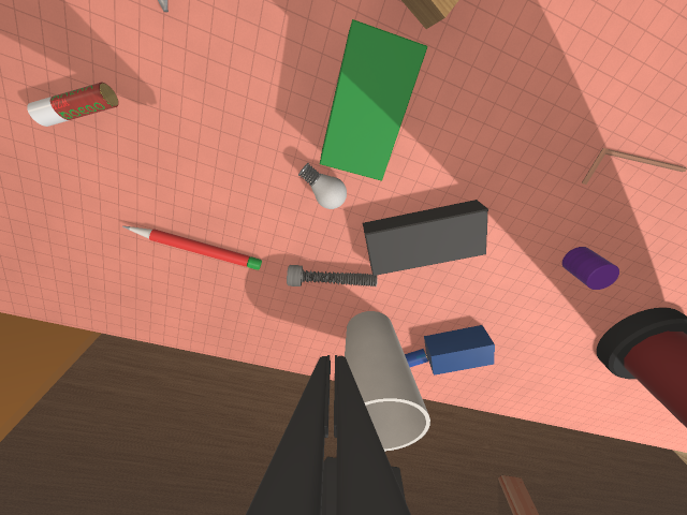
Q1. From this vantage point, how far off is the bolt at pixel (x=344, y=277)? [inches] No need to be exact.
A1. Approx. 10 inches

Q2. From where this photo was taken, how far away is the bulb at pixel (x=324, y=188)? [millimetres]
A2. Approx. 207 millimetres

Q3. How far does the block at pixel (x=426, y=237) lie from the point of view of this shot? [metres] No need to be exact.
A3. Approx. 0.23 metres

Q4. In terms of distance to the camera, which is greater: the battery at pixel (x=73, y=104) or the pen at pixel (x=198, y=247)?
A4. The pen

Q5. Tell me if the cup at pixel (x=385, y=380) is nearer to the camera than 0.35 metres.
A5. Yep

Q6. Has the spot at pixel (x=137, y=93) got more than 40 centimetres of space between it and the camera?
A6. Nope

